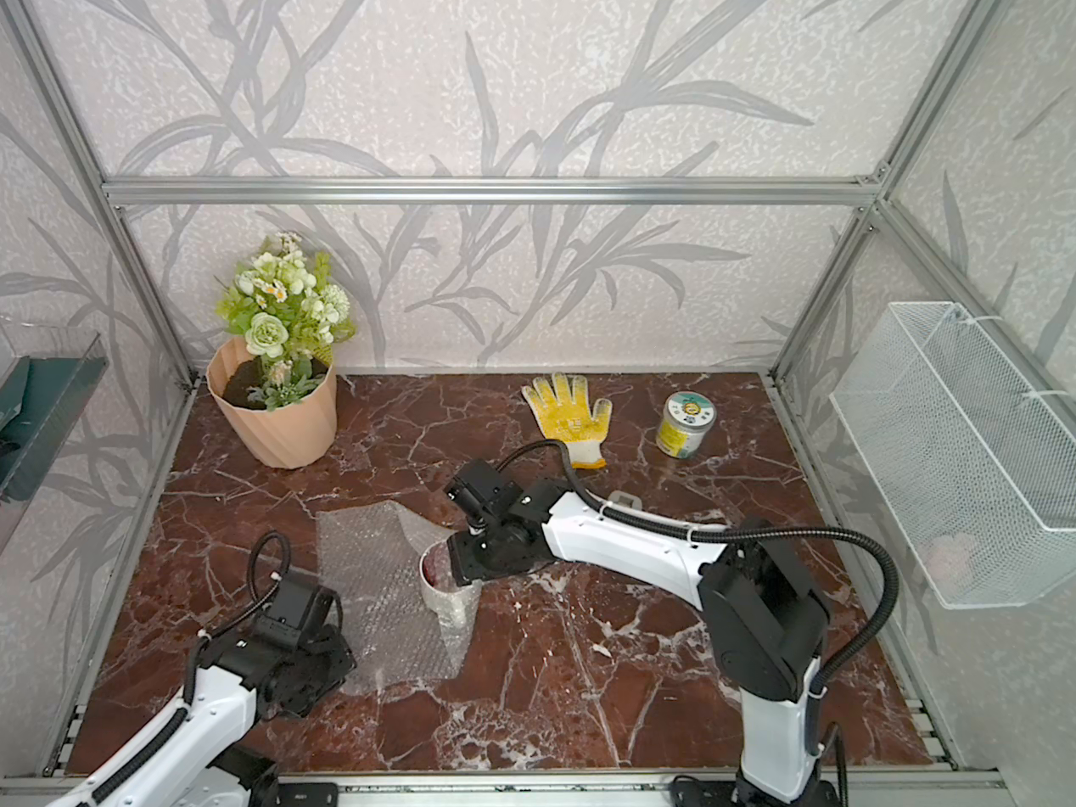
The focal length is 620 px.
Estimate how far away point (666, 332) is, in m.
1.210
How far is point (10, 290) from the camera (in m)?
0.803
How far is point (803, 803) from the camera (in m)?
0.631
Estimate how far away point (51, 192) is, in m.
0.872
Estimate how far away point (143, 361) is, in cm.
113.0
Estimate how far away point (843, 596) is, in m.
0.939
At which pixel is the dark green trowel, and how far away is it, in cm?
(30, 410), 74.6 cm
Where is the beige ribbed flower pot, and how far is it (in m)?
(296, 437), 0.983 m
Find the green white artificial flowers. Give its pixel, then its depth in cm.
(283, 299), 91.7 cm
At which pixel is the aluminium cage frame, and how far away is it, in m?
(121, 195), 0.949 m
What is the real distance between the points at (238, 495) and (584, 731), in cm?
65.0
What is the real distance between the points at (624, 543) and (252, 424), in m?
0.616
